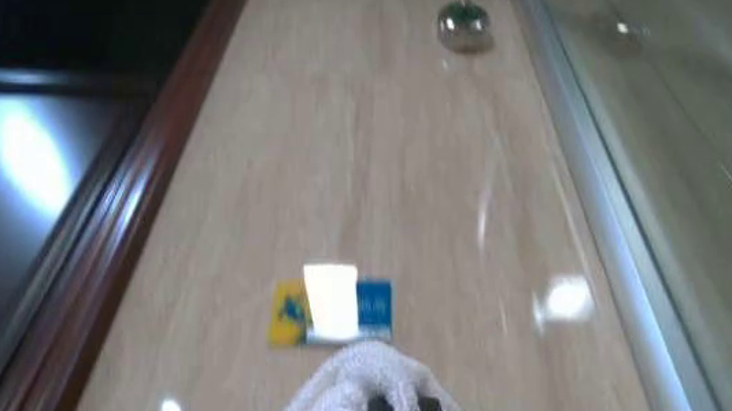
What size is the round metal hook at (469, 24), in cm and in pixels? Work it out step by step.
Physical size ≈ 8.9 cm
Edge pixels: (438, 27), (490, 23)
Apparent size = √((490 - 438)² + (27 - 23)²) = 52 px
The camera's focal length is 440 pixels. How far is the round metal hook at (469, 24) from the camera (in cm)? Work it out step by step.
Depth = focal length · physical size / apparent size = 440 · 8.9 / 52 = 75.3 cm
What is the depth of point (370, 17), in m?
0.817
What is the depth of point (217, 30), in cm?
76.8
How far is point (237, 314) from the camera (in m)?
0.446
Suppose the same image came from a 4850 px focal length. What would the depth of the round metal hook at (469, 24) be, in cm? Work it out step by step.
Depth = focal length · physical size / apparent size = 4850 · 8.9 / 52 = 830.1 cm
